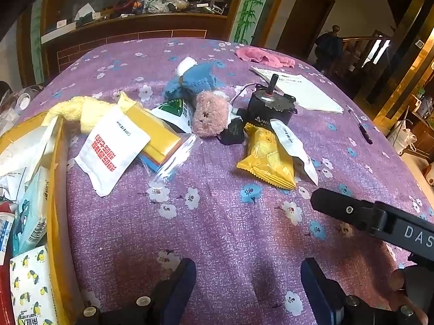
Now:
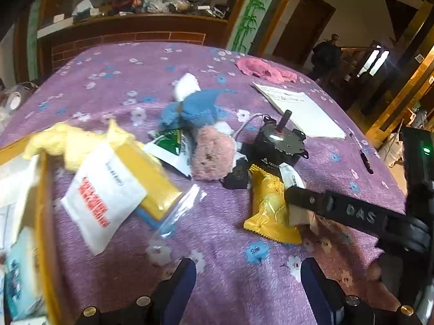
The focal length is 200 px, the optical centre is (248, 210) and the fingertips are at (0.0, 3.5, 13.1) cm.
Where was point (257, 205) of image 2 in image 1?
[250, 151]
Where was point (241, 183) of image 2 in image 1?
[237, 139]
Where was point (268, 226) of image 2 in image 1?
[260, 168]
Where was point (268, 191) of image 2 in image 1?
[259, 139]
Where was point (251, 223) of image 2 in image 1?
[244, 164]
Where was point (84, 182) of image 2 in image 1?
[96, 139]
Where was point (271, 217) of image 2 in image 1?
[262, 159]
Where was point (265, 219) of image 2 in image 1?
[257, 162]
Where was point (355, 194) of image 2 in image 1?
[353, 158]
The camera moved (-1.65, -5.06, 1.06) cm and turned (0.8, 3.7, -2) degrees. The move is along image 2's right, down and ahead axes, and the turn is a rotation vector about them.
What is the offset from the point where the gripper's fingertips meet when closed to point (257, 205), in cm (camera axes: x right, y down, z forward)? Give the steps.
Match in image 1: (250, 151)
Lens distortion: small
With the camera's turn undone = (250, 151) rotated by (-0.8, -3.7, 2) degrees = (239, 154)
Shift in y = 154 - 205 = -51 px
Pixels from centre = 154 - 210 = -56 px
Depth = (focal length * move down - pixels from centre * move ahead) / shift = (200 * (-5.06) - (-56) * 1.06) / (-51) = (-1012 - (-59.36)) / (-51) = -952.64 / (-51) = 18.7 cm
Right of the camera = (x - centre x) * depth / focal length = (257 - 248) * 18.7 / 200 = 0.8 cm
Down from the camera = (y - centre y) * depth / focal length = (205 - 210) * 18.7 / 200 = -0.5 cm
From the fingertips = (right, down, depth) - fingertips = (0.8, -0.5, 18.7) - (0.0, 3.5, 13.1) = (0.8, -4.0, 5.6) cm
Would the fingertips close on that exact spot? no
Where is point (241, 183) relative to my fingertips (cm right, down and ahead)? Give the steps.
Match in image 1: (237, 139)
Lens distortion: too large to triangulate
Estimated depth ≈ 20.2 cm
Right of the camera = (x - centre x) * depth / focal length = (241 - 248) * 20.2 / 200 = -0.7 cm
Down from the camera = (y - centre y) * depth / focal length = (183 - 210) * 20.2 / 200 = -2.7 cm
From the fingertips = (right, down, depth) - fingertips = (-0.7, -2.7, 20.2) - (0.0, 3.5, 13.1) = (-0.7, -6.2, 7.1) cm
Would the fingertips close on that exact spot? no
